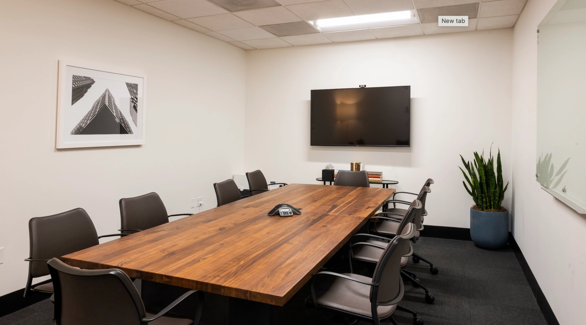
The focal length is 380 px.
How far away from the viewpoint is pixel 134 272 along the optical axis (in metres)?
1.83

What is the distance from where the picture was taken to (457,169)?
5.25 metres

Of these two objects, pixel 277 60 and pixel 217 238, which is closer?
pixel 217 238

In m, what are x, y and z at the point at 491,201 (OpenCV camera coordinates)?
(2.41, 0.48, 4.66)

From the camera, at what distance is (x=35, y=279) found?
3.28m

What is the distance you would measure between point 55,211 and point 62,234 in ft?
4.24

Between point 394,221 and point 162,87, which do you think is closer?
point 394,221

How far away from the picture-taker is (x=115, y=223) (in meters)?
4.14

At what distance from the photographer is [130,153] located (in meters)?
4.32

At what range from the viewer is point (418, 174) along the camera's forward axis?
5.47 meters

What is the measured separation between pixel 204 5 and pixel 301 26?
1349 millimetres

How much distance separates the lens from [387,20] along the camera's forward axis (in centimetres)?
475

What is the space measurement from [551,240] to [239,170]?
15.3 feet

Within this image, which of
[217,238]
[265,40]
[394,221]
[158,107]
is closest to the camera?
[217,238]

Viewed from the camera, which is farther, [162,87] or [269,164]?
[269,164]

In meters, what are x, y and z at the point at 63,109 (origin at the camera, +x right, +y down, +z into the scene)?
(-2.11, -0.49, 3.52)

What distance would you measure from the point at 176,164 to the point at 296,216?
257 cm

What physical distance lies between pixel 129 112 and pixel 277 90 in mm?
2666

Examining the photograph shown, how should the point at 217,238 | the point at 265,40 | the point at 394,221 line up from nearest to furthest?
the point at 217,238 → the point at 394,221 → the point at 265,40

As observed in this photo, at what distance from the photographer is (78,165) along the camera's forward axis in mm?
3719

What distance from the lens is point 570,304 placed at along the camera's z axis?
7.63ft

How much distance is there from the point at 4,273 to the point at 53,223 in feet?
4.05

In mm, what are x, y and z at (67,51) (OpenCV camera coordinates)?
(-2106, -1034, 3574)
